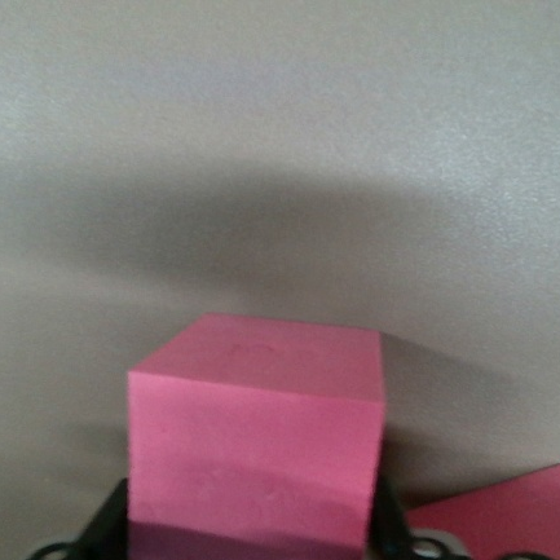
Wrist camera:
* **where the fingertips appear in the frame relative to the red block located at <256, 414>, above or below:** Below.
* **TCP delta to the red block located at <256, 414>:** 0.4 cm right, 4.5 cm up and 5.4 cm back.
